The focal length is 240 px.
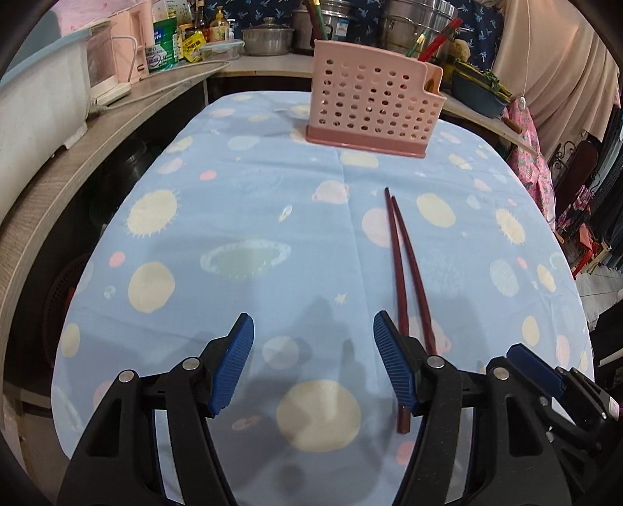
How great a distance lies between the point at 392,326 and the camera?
0.330ft

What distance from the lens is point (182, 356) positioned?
0.138 meters

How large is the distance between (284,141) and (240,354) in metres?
0.282

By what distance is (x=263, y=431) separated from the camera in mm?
117

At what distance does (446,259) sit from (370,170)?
14.0 centimetres

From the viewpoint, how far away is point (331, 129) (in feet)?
0.952

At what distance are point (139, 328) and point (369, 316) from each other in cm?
17.9

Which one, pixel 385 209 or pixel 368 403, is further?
pixel 385 209

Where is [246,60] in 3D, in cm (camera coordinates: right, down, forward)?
(-20.6, -59.8, 54.9)

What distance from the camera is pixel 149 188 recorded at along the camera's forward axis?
22.9 cm

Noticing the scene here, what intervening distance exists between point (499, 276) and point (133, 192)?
1.423 feet

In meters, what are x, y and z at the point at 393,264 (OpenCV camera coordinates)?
(0.070, 0.010, 0.199)

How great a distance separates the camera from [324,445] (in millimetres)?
115

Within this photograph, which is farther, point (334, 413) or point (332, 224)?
point (332, 224)

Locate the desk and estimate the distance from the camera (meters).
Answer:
(241,202), 0.224 meters

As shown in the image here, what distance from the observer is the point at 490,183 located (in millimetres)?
310

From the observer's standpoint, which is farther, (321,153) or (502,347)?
(321,153)

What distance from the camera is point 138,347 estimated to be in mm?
134
